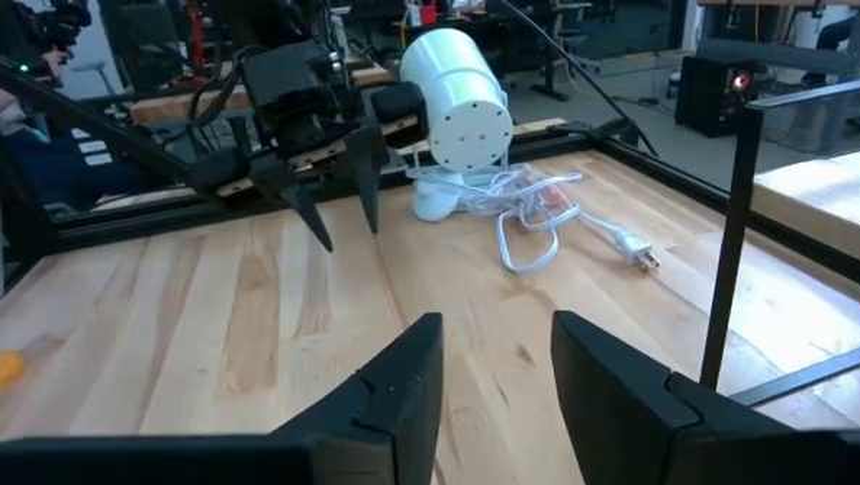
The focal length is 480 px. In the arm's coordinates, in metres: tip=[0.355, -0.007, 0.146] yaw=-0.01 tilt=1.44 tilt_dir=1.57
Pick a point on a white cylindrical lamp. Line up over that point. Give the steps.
White cylindrical lamp: pixel (453, 93)
Spot straight below the gripper: below the picture
Error right in the picture ≈ -0.020 m
Error up in the picture ≈ 0.412 m
Picture right, in the arm's axes = (cos(yaw), sin(yaw)) = (cos(-0.01), sin(-0.01)) = (1.000, -0.010)
Picture up, in the arm's axes = (-sin(yaw), cos(yaw)) = (0.010, 1.000)
Move = error right × picture right + error up × picture up = -0.020 × (1.000, -0.010) + 0.412 × (0.010, 1.000) = (-0.016, 0.412) m
Goal = tip + move = (0.355, -0.007) + (-0.016, 0.412) = (0.339, 0.405) m
Distance to move = √((-0.016)² + 0.412²) = 0.412 m
Lined up before moving (within 0.02 m)? 0.412 ≥ 0.02, so no
